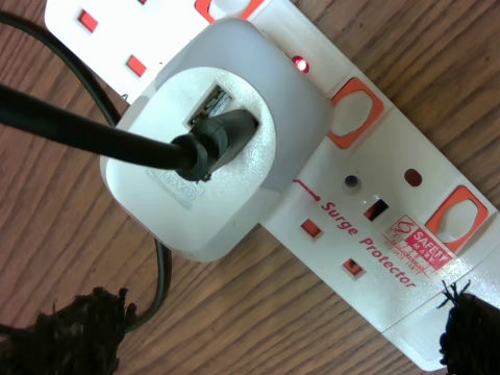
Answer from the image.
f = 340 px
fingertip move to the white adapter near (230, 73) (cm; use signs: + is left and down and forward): [+1.4, -6.2, +1.5]
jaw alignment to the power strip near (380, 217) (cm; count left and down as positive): [-3.3, -1.0]
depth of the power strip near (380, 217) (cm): 12.1
